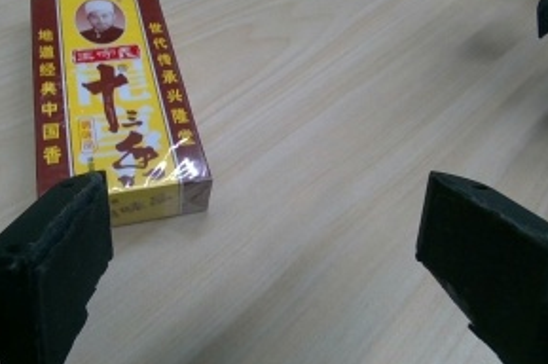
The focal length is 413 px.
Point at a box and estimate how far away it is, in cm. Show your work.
Location: (116, 101)
Edge pixels: (35, 107), (189, 103)
Apparent size = √((189 - 35)² + (107 - 103)²) = 154 px
True size ≈ 5.8 cm
Distance from the camera = focal length × true size / apparent size = 413 × 5.8 / 154 = 15.6 cm
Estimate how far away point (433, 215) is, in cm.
8.8
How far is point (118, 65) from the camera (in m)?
0.17
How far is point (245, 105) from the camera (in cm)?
20.4
